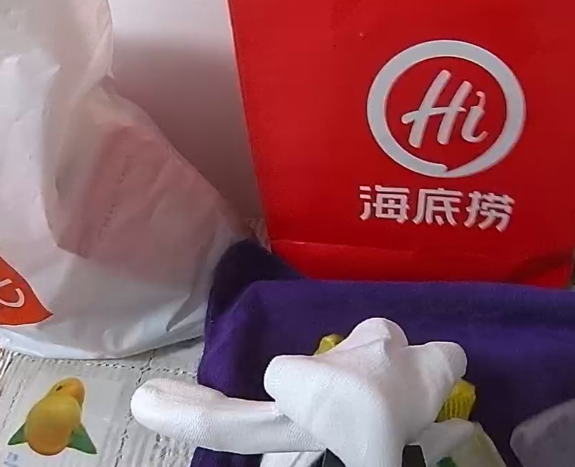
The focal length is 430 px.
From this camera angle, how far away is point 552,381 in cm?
24.0

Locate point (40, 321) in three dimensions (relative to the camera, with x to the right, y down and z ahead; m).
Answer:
(-0.160, 0.043, 0.241)

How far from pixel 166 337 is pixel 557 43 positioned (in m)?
0.300

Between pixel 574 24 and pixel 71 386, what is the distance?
40.2 centimetres

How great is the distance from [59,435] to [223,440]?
0.218 meters

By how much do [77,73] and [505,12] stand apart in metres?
0.207

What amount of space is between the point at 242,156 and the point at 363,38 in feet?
0.546

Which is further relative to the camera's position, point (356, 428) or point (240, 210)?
point (240, 210)

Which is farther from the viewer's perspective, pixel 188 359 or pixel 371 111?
pixel 188 359

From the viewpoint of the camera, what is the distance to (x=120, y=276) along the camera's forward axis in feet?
0.787

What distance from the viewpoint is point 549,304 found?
260 mm

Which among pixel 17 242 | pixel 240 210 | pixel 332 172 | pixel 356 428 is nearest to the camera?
pixel 356 428

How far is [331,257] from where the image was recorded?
0.998 ft

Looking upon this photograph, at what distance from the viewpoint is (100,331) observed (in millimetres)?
267

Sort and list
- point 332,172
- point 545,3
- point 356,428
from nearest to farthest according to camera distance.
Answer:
point 356,428
point 545,3
point 332,172

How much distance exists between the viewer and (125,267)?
0.241 metres

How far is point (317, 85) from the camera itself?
8.94 inches

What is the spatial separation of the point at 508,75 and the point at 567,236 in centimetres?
12.5

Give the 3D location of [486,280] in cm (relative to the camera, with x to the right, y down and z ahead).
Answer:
(14.1, 2.9, 28.3)

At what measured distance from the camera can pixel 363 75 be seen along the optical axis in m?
0.218

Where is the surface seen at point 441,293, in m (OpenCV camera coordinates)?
(0.104, 0.038, 0.276)

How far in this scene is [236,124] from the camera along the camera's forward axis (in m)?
0.350

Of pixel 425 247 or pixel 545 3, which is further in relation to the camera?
pixel 425 247
